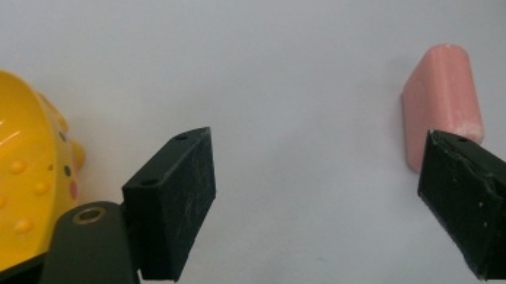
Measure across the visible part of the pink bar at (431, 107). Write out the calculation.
Actual span ≈ 5.1 cm
Edge pixels: (405, 113), (476, 98)
Apparent span = sqrt((476 - 405)^2 + (113 - 98)^2) = 73 px
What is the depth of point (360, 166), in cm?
22.5
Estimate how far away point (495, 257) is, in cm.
7.6
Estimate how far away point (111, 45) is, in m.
0.25
